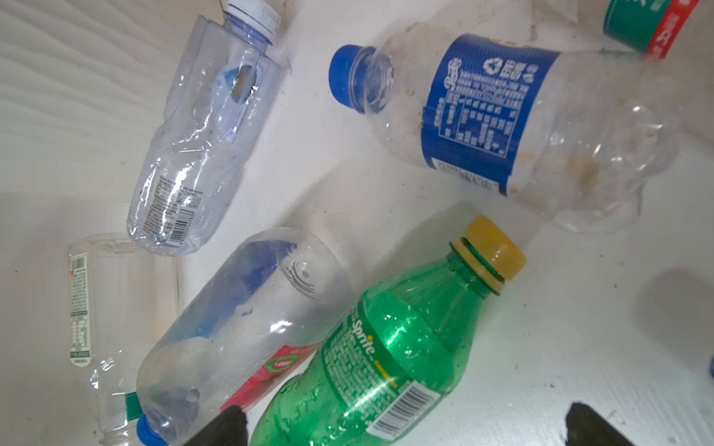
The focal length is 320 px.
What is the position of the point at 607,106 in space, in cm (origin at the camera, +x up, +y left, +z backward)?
(3.7, -8.4, -9.9)

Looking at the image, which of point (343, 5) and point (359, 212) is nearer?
point (359, 212)

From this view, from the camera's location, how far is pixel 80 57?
0.22 m

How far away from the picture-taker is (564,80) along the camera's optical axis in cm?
10.7

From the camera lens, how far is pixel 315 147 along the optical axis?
239 mm

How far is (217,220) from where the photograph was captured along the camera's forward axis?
0.28 meters

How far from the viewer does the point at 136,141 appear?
265 mm

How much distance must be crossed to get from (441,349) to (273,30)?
22.6 centimetres

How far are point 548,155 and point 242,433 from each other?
0.436 feet

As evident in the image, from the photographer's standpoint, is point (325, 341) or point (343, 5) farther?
point (343, 5)

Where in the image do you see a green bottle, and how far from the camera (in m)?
[385,358], 0.134 m

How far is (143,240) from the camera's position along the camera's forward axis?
259mm

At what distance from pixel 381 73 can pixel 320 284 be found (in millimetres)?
109

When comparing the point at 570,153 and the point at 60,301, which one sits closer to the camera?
the point at 570,153

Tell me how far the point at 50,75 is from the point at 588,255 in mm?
310

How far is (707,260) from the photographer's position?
0.381 feet

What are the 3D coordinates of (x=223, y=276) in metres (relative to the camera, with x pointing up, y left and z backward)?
(-0.028, 0.072, -0.188)

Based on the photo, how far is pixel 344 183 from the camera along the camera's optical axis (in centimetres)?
22.2
